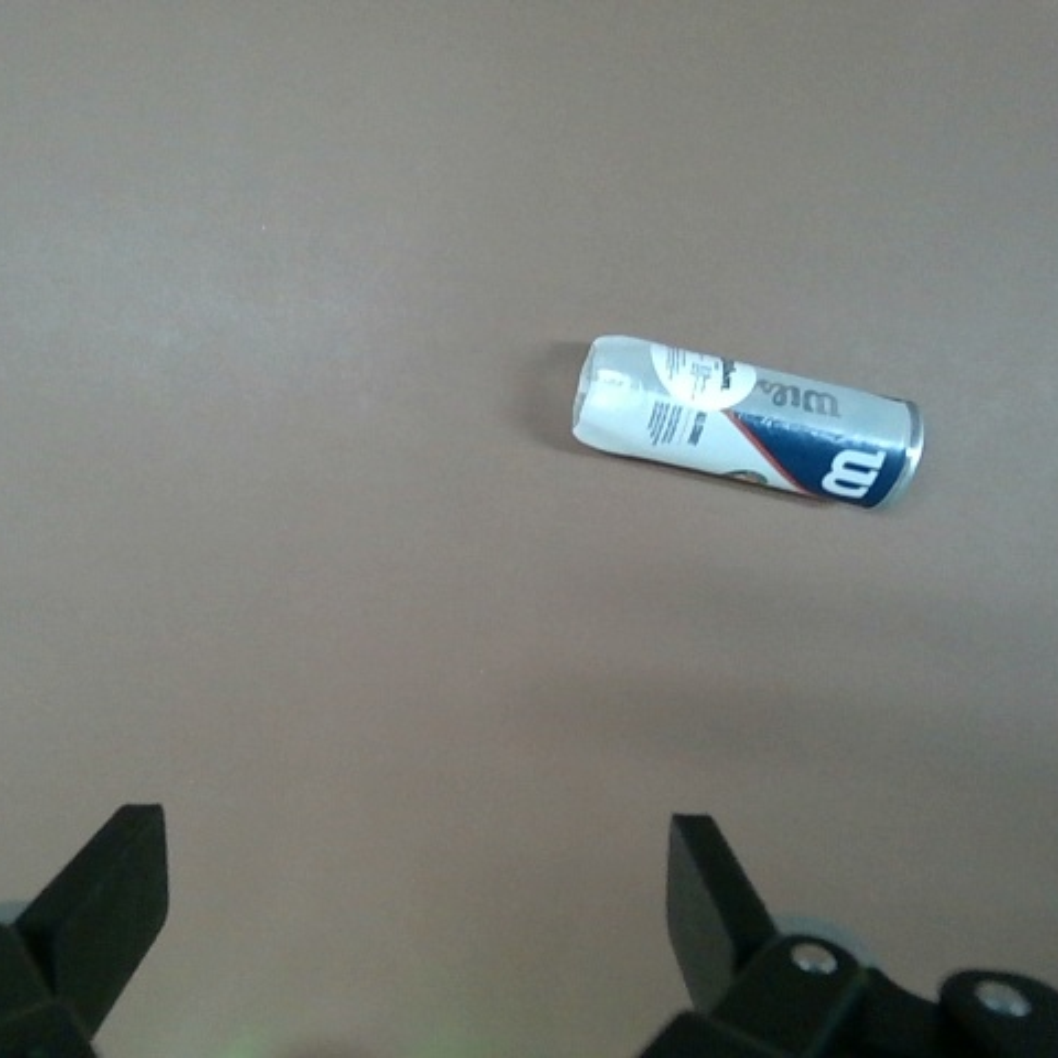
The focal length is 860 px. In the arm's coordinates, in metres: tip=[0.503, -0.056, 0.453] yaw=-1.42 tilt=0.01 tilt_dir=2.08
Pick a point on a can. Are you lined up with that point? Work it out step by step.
Can: pixel (653, 402)
Going straight down, the gripper lands at: (462, 568)
Gap right in the image ≈ 0.122 m
Gap up in the image ≈ 0.111 m
Image right, in the arm's axes = (cos(yaw), sin(yaw)) = (cos(-1.42), sin(-1.42)) = (0.150, -0.989)
Image up, in the arm's axes = (-sin(yaw), cos(yaw)) = (0.989, 0.150)
Move = gap right × image right + gap up × image up = 0.122 × (0.150, -0.989) + 0.111 × (0.989, 0.150) = (0.128, -0.104) m
Goal = tip + move = (0.503, -0.056) + (0.128, -0.104) = (0.631, -0.160) m
Length of the move = √(0.128² + (-0.104)²) = 0.165 m
Lined up (within 0.02 m)? 0.165 ≥ 0.02, so no
